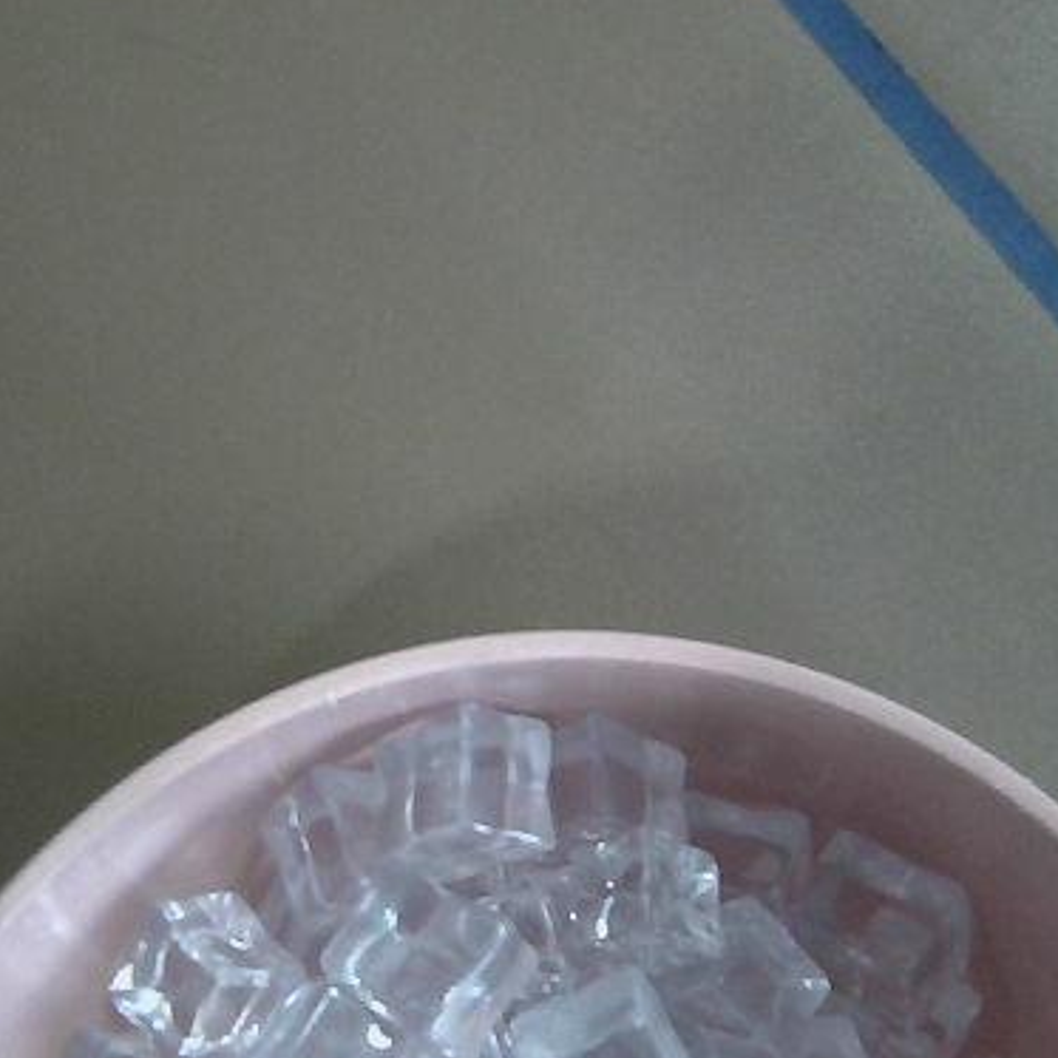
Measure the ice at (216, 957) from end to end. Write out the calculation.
Real size ≈ 2.7 cm
Edges: (149, 1042), (254, 911)
Apparent size = √((254 − 149)² + (1042 − 911)²) = 168 px
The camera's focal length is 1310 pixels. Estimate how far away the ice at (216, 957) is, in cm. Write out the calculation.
Distance from the camera = focal length × real size / apparent size = 1310 × 2.7 / 168 = 21.1 cm
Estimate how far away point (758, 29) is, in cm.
27.0
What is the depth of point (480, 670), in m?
0.178
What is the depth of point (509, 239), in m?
0.270
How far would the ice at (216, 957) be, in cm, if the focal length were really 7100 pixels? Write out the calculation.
Distance from the camera = focal length × real size / apparent size = 7100 × 2.7 / 168 = 114.1 cm
